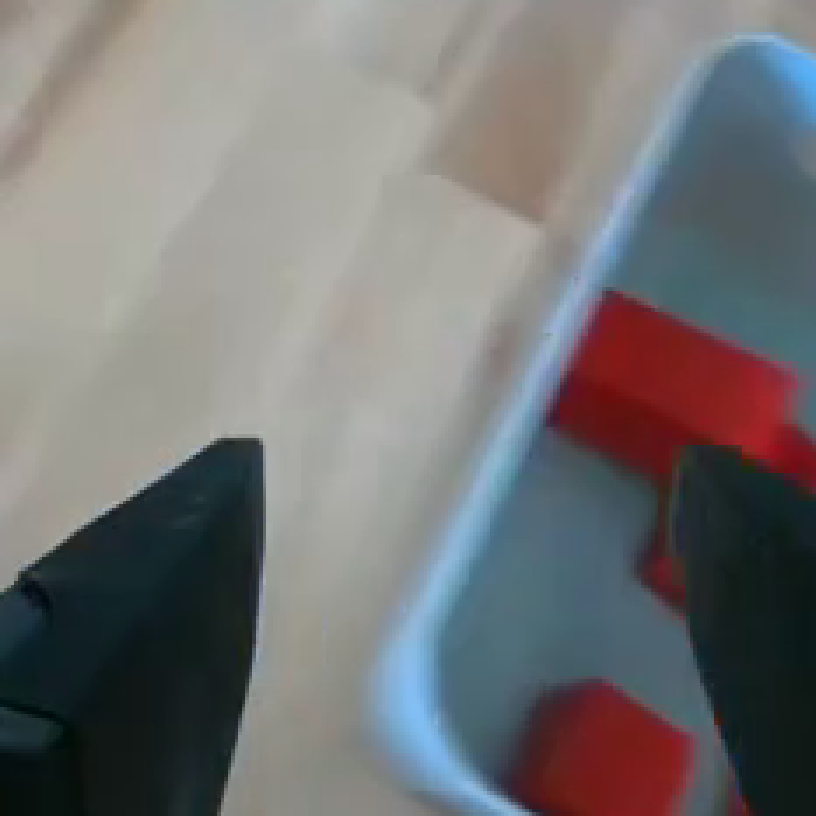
Input: Camera-to-orange-red block @ <670, 390> range?
Output: 28.5 centimeters
Input: Set the gripper width for the orange-red block @ <670, 390>: how wide is it?
Output: 5.3 centimeters
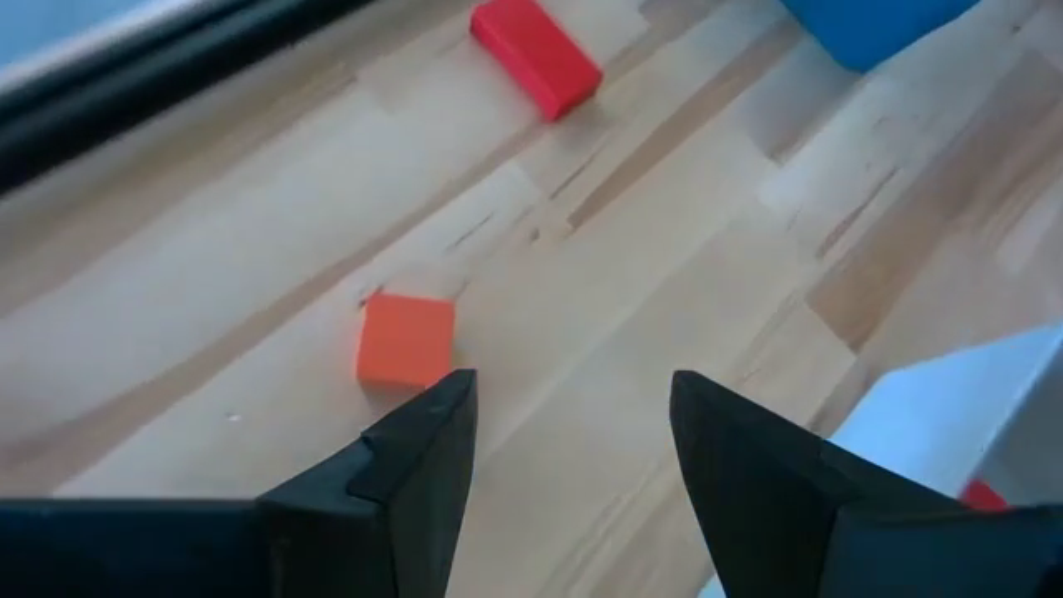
Input: Camera-to-orange block @ <407, 329> range?
Output: 18.1 centimeters
Input: Set the gripper width for the orange block @ <407, 329>: how wide is it?
Output: 2.9 centimeters
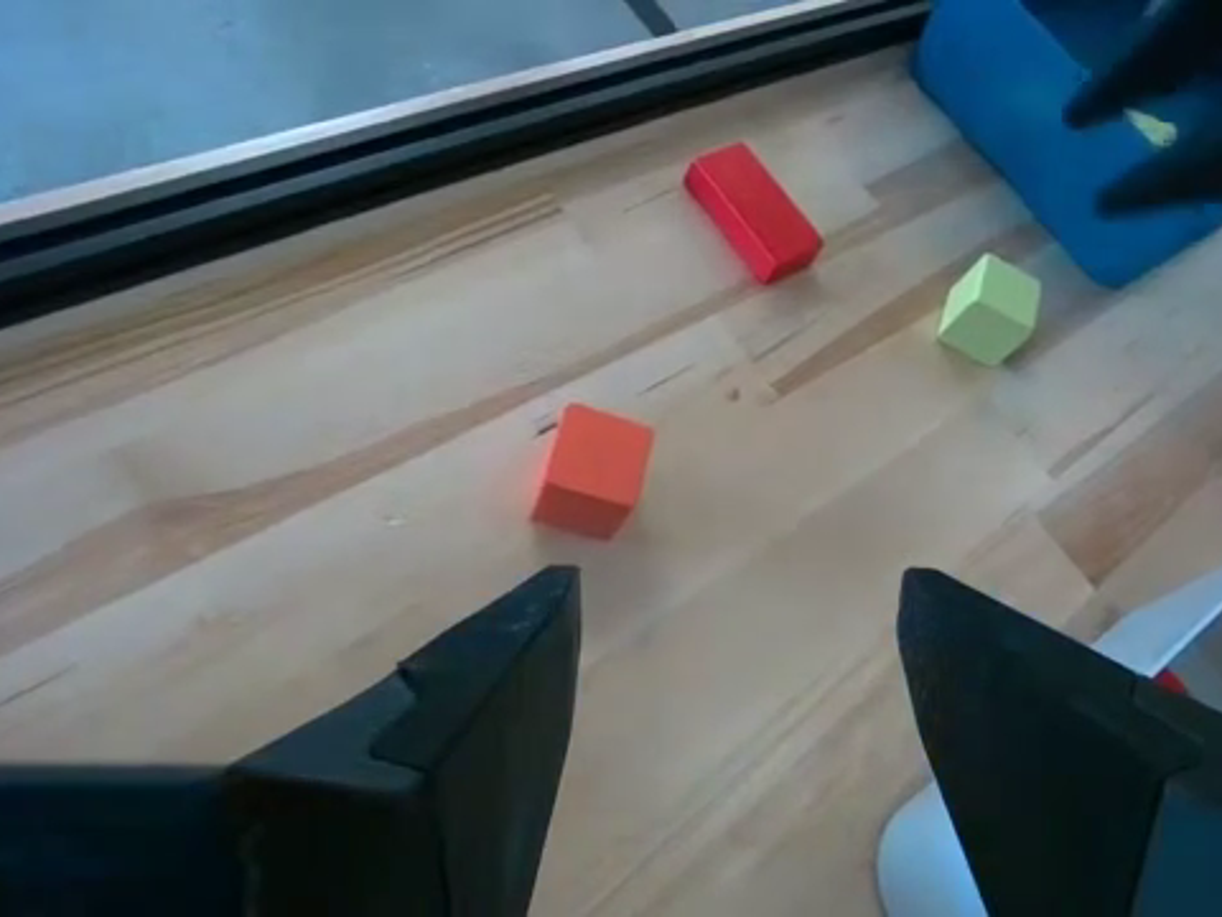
Input: Camera-to-orange block @ <599, 459> range?
Output: 25.7 centimeters
Input: Set the gripper width for the red bar @ <744, 202>: how wide is it?
Output: 3.3 centimeters
